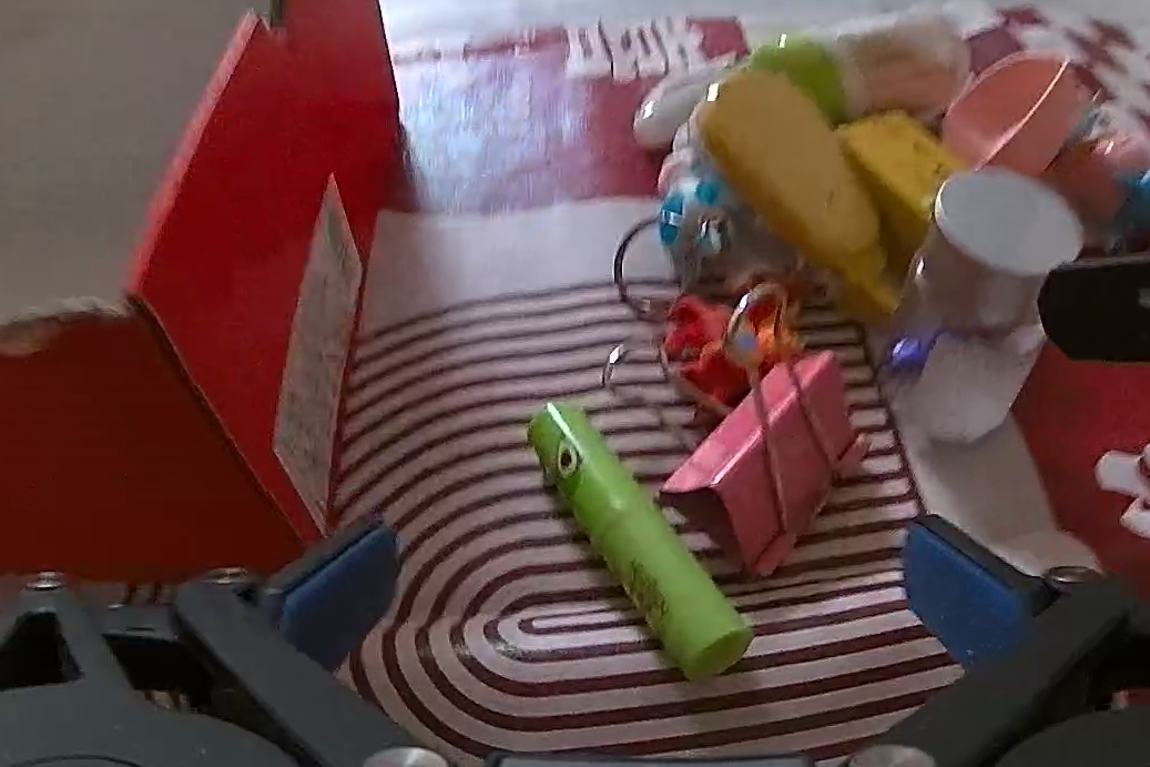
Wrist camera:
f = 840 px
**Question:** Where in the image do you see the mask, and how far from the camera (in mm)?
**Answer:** This photo doesn't show any mask.

**Question:** Find the green tube. Give the pixel, then the depth in mm.
**Answer:** (635, 541), 177 mm

